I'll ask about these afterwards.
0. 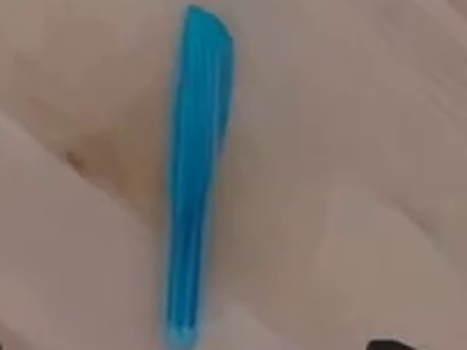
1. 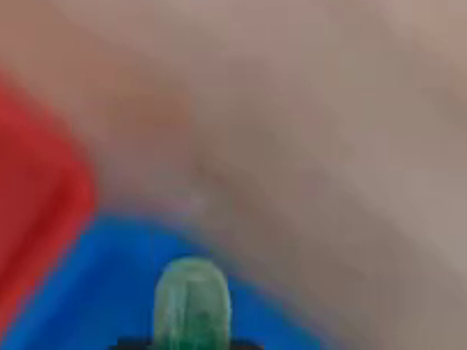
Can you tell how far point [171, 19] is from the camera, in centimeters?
21.5 cm
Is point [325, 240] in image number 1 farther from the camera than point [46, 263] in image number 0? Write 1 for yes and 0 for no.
1
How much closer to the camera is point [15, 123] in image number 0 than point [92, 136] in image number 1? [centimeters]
3.4 cm
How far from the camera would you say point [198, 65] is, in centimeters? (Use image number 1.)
21.7 cm
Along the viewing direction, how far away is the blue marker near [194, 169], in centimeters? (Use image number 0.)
19.7 cm
